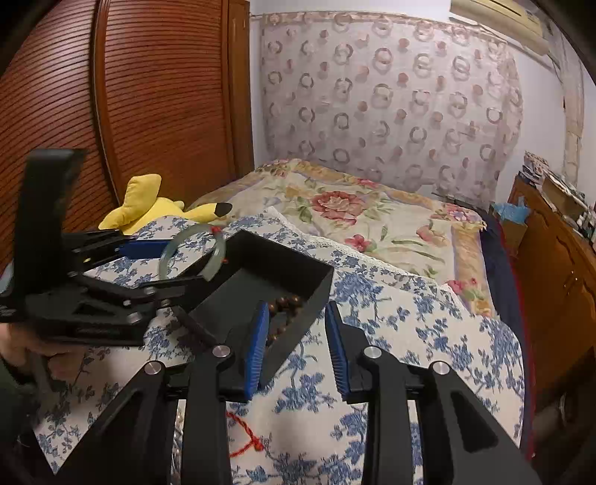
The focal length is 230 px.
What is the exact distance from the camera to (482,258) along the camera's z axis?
0.737 metres

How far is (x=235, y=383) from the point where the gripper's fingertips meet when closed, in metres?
0.069

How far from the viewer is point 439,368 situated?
6.2 centimetres

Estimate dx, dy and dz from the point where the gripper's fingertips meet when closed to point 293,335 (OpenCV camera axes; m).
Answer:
(-0.004, 0.039, 0.068)

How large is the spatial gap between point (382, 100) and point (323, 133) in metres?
0.613

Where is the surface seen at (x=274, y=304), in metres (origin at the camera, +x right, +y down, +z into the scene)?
(-0.024, 0.058, 0.250)

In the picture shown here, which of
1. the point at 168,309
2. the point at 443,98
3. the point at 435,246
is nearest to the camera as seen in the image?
the point at 168,309

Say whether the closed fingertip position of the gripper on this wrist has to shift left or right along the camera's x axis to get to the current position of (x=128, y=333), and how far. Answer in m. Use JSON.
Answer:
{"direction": "left", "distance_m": 0.096}

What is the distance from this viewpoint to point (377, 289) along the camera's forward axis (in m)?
0.278

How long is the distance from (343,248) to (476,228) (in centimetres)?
75.1

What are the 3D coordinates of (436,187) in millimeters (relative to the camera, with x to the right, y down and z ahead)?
(1201, -552, 1662)

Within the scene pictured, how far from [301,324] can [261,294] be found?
0.275 feet

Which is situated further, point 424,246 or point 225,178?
point 225,178

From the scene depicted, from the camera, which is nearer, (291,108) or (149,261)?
(149,261)

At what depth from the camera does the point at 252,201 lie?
0.985 meters

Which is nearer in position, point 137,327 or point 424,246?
point 137,327

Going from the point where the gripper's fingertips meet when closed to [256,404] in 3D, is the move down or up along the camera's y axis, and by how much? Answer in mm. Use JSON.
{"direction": "down", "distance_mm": 100}

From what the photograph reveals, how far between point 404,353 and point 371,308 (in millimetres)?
69

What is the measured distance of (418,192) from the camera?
1772 mm

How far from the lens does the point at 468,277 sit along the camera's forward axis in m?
0.650

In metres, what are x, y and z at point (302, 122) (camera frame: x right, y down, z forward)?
(0.053, -1.173, 1.844)

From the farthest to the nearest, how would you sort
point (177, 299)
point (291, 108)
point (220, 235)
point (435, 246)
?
point (291, 108) > point (435, 246) > point (220, 235) > point (177, 299)

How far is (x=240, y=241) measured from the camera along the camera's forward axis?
28.2 centimetres

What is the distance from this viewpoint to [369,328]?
235mm

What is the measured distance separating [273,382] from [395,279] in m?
0.550

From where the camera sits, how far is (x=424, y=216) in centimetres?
97.3

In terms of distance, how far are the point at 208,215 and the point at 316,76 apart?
167.3 centimetres
